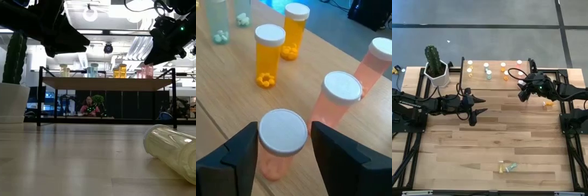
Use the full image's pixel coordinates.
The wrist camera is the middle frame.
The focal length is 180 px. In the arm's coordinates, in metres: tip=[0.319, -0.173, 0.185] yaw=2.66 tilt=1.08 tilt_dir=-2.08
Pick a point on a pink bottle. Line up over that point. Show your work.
Pink bottle: pixel (280, 142)
Spot straight below the gripper: (288, 128)
Error right in the image ≈ -0.005 m
Error up in the image ≈ -0.013 m
Image right, in the arm's axes = (cos(yaw), sin(yaw)) = (cos(2.66), sin(2.66)) = (-0.886, 0.463)
Image up, in the arm's axes = (-sin(yaw), cos(yaw)) = (-0.463, -0.886)
Move = error right * image right + error up * image up = -0.005 * (-0.886, 0.463) + (-0.013) * (-0.463, -0.886) = (0.010, 0.009) m
Target = tip + move = (0.319, -0.173) + (0.010, 0.009) = (0.329, -0.164) m
Length of the move = sqrt(0.010^2 + 0.009^2) = 0.013 m
Lined up to begin with (within 0.02 m)? 0.013 < 0.02, so yes
